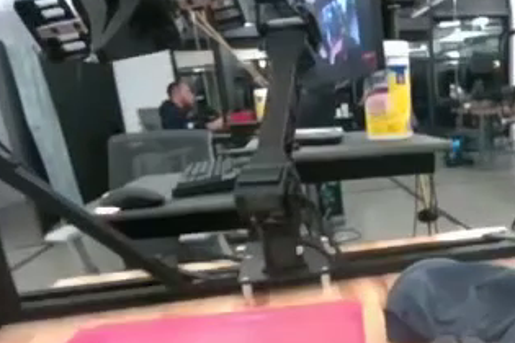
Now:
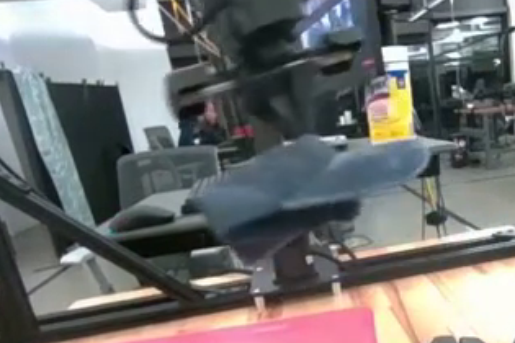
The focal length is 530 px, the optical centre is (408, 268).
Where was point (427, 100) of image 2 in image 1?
[424, 97]
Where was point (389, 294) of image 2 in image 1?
[378, 289]
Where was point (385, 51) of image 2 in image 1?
[386, 45]
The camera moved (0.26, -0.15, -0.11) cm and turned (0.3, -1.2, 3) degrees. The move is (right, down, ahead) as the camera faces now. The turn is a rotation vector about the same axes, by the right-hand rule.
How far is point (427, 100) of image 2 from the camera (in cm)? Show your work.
In image 1: (424, 97)
Lens distortion: small
Corrected for the turn = (424, 97) rotated by (-0.3, 1.2, -3) degrees = (426, 99)
Shift in x = 426 - 427 = -1 px, too small to triangulate
Depth by eye ≈ 517.7 cm
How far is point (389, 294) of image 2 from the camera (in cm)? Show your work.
In image 1: (378, 289)
Lens distortion: small
Corrected for the turn = (378, 289) rotated by (-0.3, 1.2, -3) degrees = (390, 293)
Shift in x = 390 - 389 = 1 px, too small to triangulate
Depth by eye ≈ 71.5 cm
